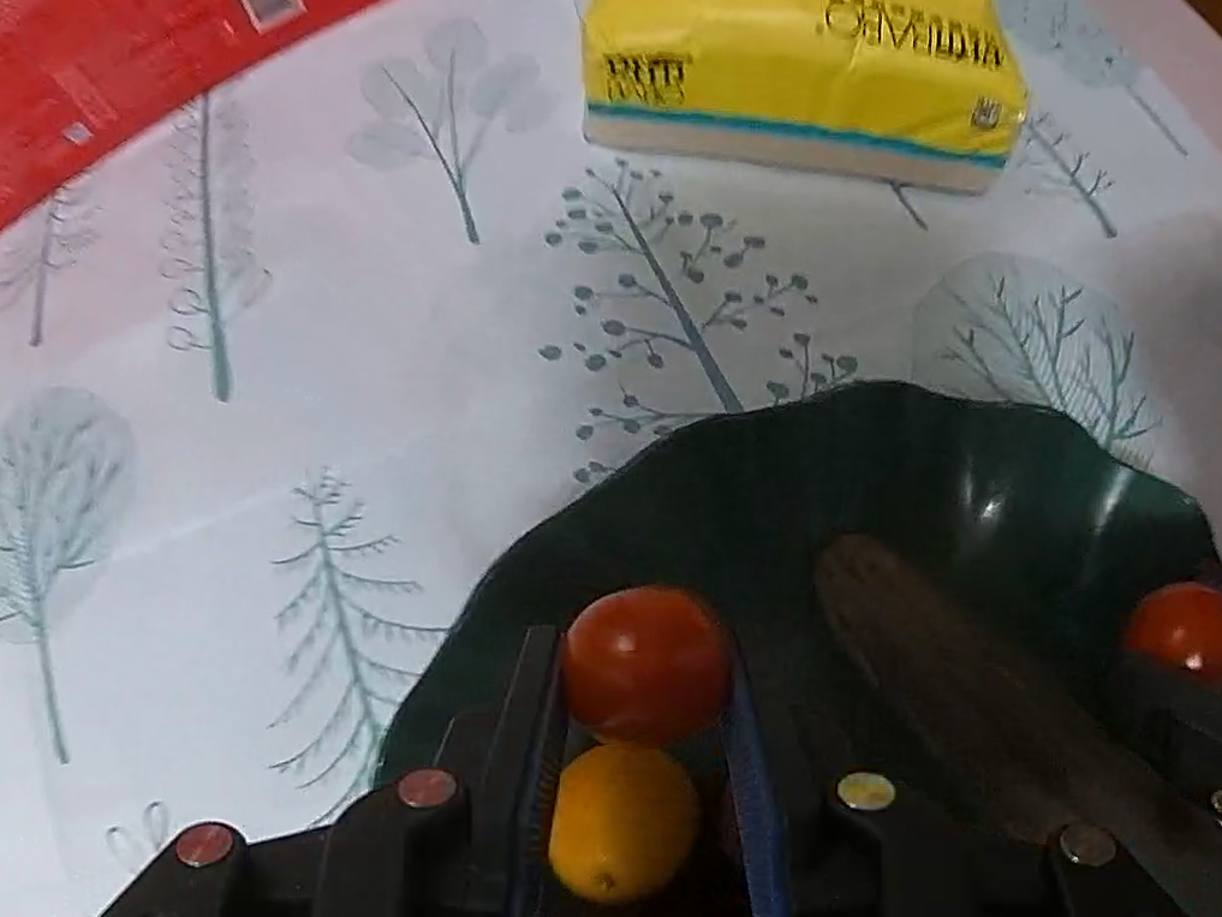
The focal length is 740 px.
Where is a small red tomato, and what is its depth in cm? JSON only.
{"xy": [647, 664], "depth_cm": 10.1}
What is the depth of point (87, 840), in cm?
15.0
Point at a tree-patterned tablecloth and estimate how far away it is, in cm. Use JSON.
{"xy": [158, 397], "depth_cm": 19.8}
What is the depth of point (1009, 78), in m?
0.174
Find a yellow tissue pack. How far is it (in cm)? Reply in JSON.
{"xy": [806, 48], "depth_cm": 17.6}
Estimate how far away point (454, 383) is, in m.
0.196
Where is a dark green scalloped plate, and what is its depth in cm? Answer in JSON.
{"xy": [1035, 481], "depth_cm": 15.9}
